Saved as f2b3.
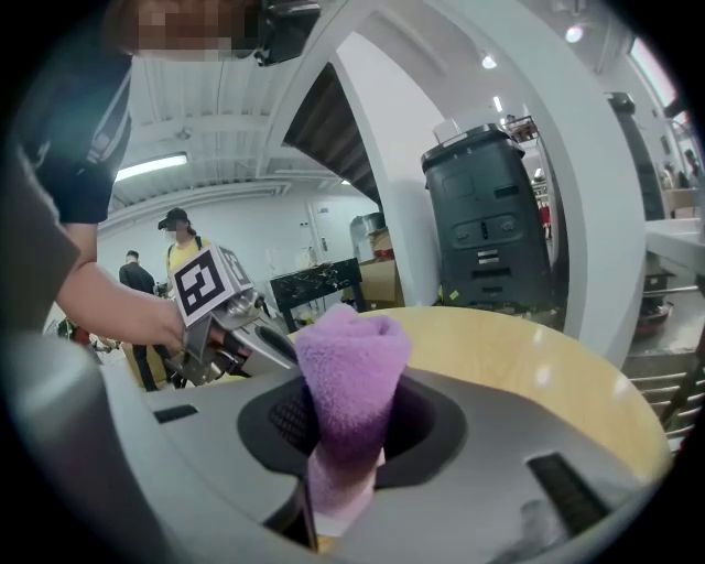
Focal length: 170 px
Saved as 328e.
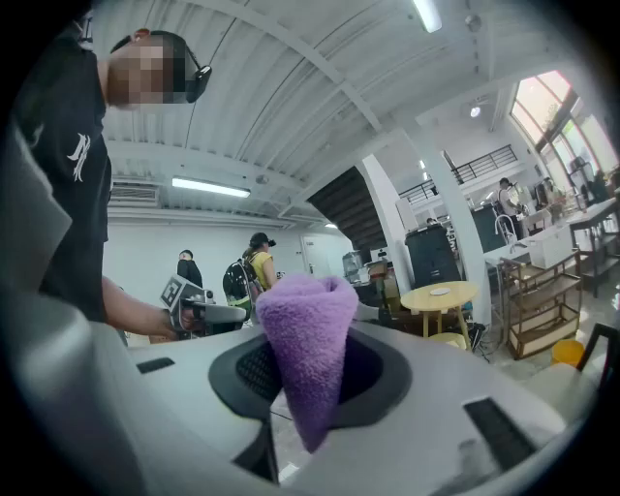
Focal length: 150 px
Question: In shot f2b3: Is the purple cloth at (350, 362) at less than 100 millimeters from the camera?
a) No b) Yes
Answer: b)

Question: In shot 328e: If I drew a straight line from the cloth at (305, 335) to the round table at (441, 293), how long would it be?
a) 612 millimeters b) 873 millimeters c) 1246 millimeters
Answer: c)

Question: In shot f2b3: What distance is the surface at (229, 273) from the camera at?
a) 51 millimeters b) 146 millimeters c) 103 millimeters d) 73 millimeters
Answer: b)

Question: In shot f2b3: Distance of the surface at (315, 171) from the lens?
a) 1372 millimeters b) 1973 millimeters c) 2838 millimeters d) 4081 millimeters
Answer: c)

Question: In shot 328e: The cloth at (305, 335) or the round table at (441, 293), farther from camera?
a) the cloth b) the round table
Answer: b)

